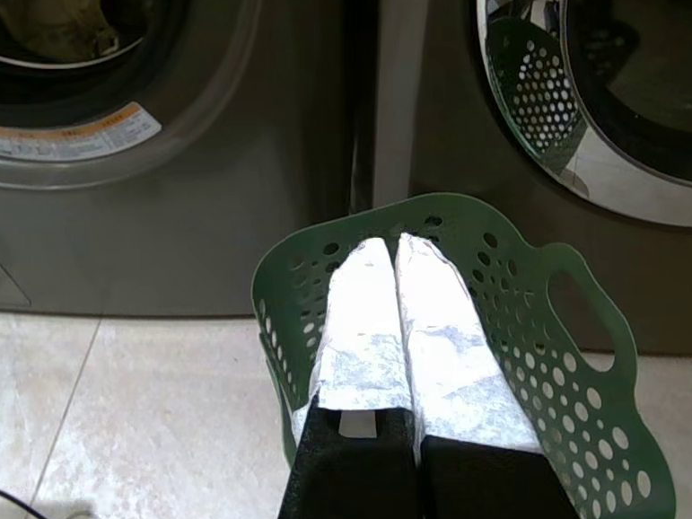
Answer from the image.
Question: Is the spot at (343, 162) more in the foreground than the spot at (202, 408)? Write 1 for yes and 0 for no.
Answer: 1

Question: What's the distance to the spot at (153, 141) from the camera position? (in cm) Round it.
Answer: 65 cm

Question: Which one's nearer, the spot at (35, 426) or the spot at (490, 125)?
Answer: The spot at (490, 125)

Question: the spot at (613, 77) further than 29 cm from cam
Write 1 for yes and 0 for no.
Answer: 1

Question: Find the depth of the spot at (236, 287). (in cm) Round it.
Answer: 84 cm

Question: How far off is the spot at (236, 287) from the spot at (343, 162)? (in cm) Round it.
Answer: 27 cm

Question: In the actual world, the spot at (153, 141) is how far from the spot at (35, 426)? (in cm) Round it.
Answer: 45 cm

